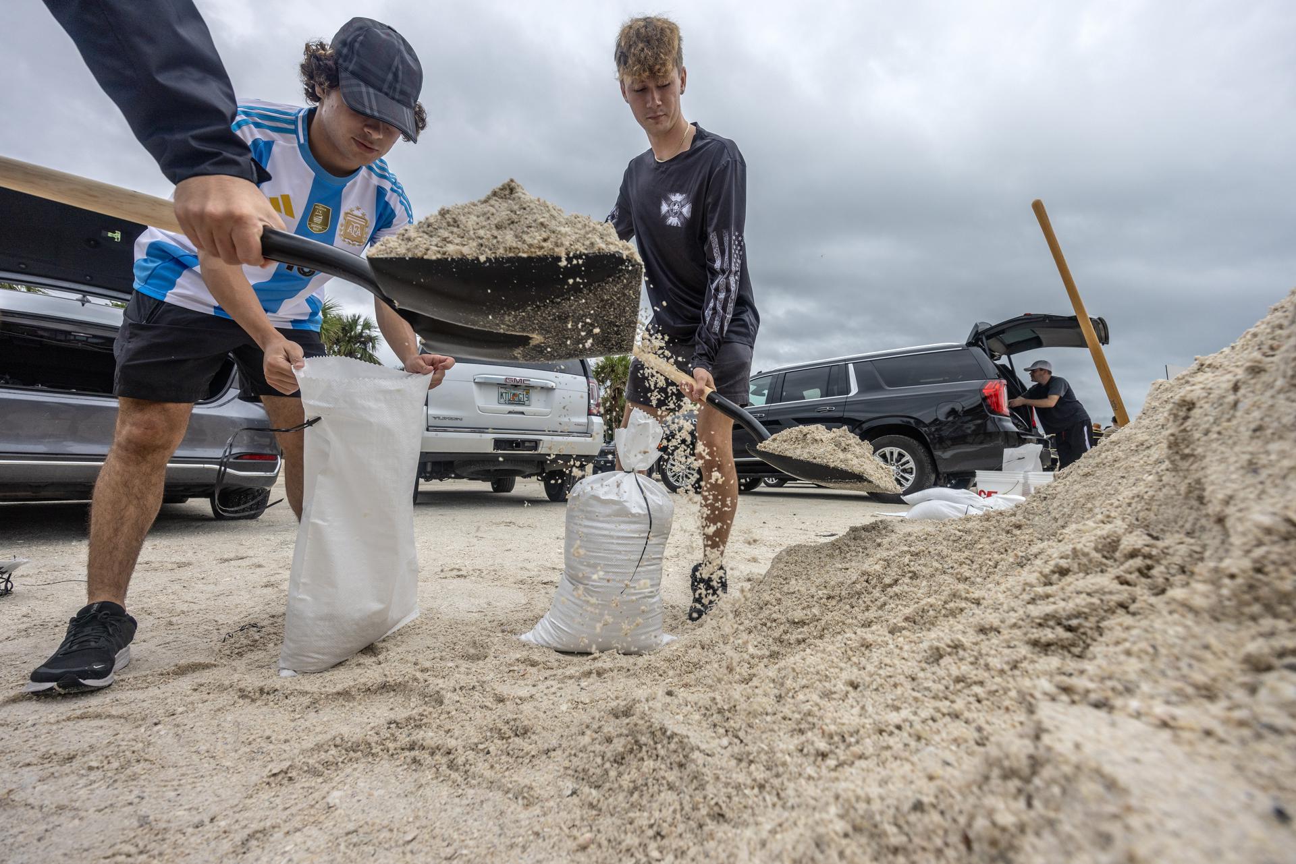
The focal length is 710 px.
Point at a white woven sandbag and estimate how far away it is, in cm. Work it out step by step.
Location: (354, 513)
Edges: (336, 664), (370, 363)
Size in the image = sqrt((370 - 336)^2 + (664 - 363)^2) = 303 px
Physical size ≈ 56.4 cm
Depth = focal length * physical size / size in the image = 710 * 56.4 / 303 = 132.2 cm
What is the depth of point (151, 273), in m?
1.46
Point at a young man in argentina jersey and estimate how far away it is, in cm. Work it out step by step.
Location: (245, 309)
Edges: (38, 686), (395, 34)
Size in the image = sqrt((395 - 38)^2 + (686 - 34)^2) = 743 px
Physical size ≈ 153.6 cm
Depth = focal length * physical size / size in the image = 710 * 153.6 / 743 = 146.8 cm
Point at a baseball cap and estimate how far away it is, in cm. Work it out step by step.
Location: (379, 73)
Edges: (350, 19), (415, 140)
Size in the image = sqrt((415 - 350)^2 + (140 - 19)^2) = 137 px
Physical size ≈ 27.7 cm
Depth = focal length * physical size / size in the image = 710 * 27.7 / 137 = 143.6 cm
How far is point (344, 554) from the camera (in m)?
1.32
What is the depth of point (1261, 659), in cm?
59.2
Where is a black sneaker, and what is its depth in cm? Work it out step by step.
Location: (88, 651)
Edges: (29, 692), (129, 616)
Size in the image = sqrt((129 - 29)^2 + (692 - 616)^2) = 126 px
Physical size ≈ 22.5 cm
Depth = focal length * physical size / size in the image = 710 * 22.5 / 126 = 126.8 cm
